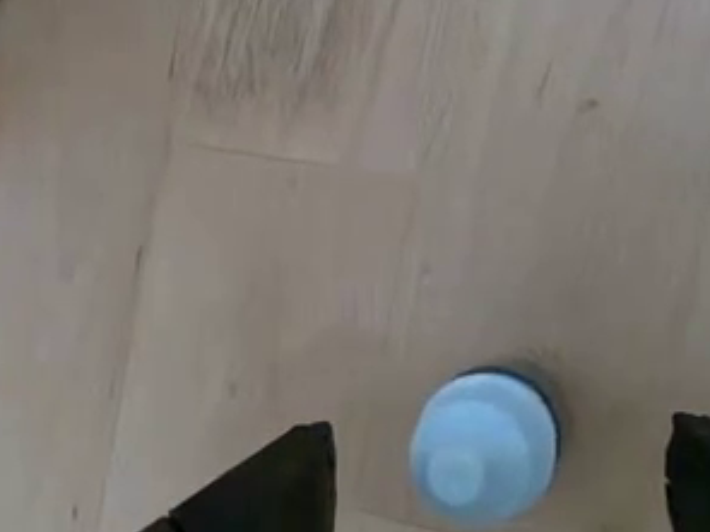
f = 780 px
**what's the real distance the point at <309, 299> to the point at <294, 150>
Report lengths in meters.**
They're about 0.027 meters apart.

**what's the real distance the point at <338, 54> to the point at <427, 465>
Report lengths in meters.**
They're about 0.080 meters apart.

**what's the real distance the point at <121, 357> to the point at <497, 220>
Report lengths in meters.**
They're about 0.075 meters apart.

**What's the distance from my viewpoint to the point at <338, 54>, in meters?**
0.141 meters, roughly.

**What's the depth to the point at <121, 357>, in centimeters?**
15.0 centimeters from the camera.

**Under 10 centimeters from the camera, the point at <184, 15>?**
no

